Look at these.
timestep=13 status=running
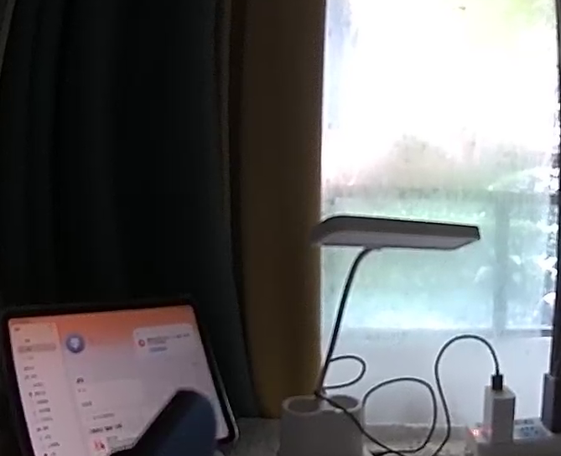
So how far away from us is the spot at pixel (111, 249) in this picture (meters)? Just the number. 0.633
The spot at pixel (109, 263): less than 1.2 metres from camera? Yes.
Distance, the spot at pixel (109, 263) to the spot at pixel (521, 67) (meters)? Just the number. 0.664
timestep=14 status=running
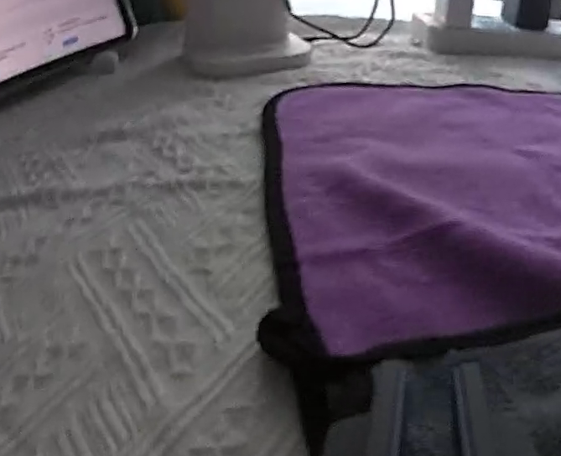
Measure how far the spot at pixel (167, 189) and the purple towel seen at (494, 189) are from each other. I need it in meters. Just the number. 0.165
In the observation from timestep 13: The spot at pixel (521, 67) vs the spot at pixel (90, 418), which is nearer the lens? spot at pixel (90, 418)
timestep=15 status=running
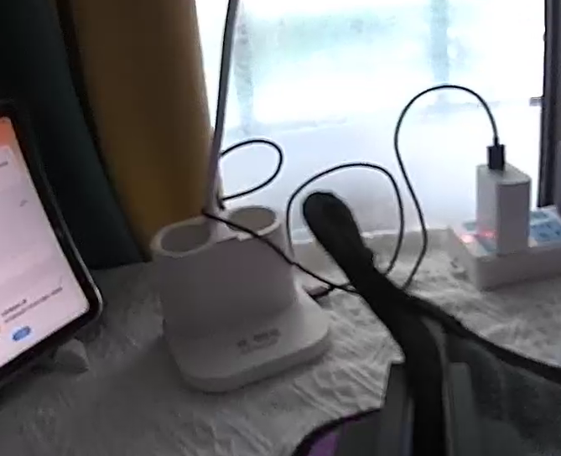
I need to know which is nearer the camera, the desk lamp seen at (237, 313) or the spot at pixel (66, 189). desk lamp seen at (237, 313)
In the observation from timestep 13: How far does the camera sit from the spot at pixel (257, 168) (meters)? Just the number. 0.598
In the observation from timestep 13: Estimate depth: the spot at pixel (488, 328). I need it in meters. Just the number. 0.730
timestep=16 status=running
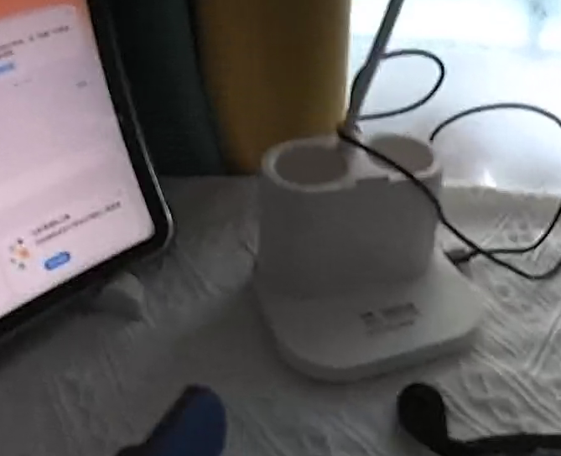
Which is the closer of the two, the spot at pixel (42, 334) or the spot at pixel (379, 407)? spot at pixel (379, 407)
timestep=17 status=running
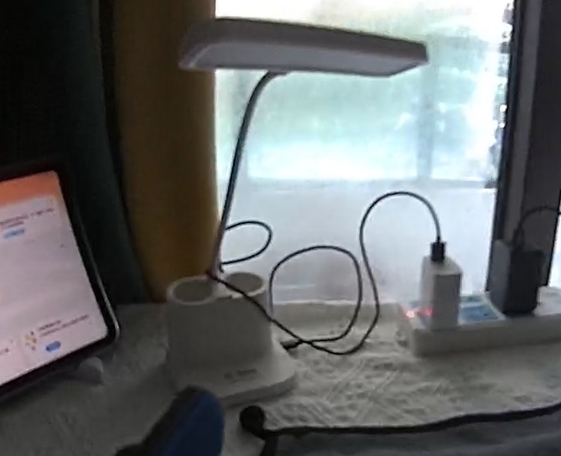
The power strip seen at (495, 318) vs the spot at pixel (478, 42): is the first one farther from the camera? No.
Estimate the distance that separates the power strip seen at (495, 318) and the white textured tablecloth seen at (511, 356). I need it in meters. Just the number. 0.043
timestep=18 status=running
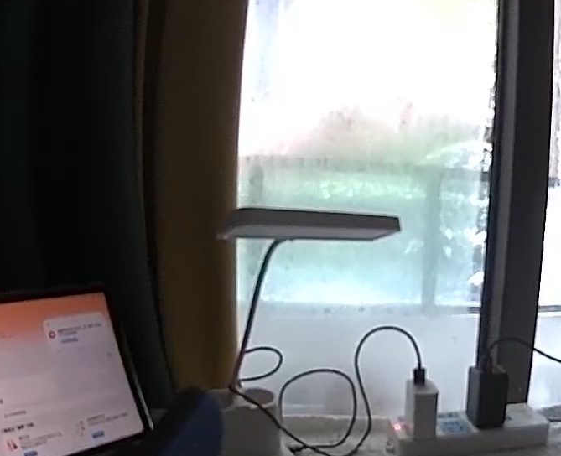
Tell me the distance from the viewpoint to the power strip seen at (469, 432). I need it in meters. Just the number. 0.520
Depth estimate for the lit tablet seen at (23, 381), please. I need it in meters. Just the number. 0.455
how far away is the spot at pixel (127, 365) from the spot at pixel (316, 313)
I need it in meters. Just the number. 0.298
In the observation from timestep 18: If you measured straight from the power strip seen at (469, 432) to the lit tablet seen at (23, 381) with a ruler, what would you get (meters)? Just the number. 0.487
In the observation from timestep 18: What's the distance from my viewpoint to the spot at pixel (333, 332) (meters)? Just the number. 0.740
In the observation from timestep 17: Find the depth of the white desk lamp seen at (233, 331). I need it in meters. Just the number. 0.427
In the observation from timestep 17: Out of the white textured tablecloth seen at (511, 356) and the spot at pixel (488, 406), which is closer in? spot at pixel (488, 406)
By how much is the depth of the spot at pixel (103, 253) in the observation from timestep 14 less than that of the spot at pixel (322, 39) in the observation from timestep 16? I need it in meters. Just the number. 0.068
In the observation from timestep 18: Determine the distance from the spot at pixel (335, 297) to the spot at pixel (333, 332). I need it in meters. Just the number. 0.053
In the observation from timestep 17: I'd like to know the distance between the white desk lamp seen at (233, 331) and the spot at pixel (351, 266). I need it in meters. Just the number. 0.252
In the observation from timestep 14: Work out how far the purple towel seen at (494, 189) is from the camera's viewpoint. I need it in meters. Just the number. 0.239
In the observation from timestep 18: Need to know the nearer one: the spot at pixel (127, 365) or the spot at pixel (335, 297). spot at pixel (127, 365)
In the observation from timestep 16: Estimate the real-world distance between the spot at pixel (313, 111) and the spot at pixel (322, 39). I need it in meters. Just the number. 0.048
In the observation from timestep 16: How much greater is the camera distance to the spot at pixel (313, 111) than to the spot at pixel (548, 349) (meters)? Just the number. 0.098
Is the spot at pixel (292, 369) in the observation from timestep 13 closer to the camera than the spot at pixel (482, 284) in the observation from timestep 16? No.
